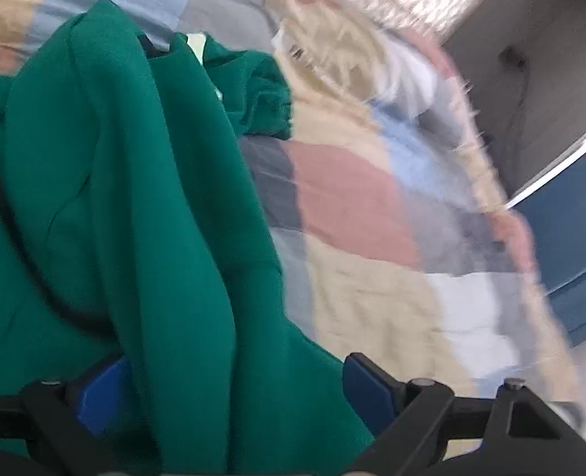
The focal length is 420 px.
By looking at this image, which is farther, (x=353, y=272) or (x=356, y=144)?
(x=356, y=144)

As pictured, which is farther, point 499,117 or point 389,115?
point 499,117

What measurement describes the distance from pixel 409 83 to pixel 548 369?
1.899 ft

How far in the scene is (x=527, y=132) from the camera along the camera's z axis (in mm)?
1404

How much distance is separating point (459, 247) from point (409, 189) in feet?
0.419

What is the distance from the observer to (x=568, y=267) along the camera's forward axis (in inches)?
48.45

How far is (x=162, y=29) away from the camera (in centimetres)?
45.9

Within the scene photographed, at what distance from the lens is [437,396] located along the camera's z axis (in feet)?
0.296

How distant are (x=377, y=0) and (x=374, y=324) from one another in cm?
100.2

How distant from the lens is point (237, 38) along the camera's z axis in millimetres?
541

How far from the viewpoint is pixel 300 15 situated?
2.186 feet

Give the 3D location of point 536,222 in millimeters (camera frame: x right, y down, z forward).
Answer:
(915, -73, 1368)

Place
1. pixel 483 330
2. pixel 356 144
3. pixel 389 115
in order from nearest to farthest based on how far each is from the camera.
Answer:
pixel 483 330 → pixel 356 144 → pixel 389 115

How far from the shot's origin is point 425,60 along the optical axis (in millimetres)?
826

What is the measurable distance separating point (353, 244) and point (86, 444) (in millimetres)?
435

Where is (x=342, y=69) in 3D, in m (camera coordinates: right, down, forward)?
(0.091, -0.292, 0.682)

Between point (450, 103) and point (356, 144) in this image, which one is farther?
point (450, 103)

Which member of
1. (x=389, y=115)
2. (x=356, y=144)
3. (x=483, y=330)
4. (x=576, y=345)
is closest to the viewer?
(x=483, y=330)

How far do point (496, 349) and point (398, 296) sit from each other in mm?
200

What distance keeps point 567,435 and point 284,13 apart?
71.8cm

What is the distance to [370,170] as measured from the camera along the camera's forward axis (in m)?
0.614

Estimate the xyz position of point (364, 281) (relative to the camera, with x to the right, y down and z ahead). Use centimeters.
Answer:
(8.0, 4.8, 46.3)

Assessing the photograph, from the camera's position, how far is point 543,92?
1338mm
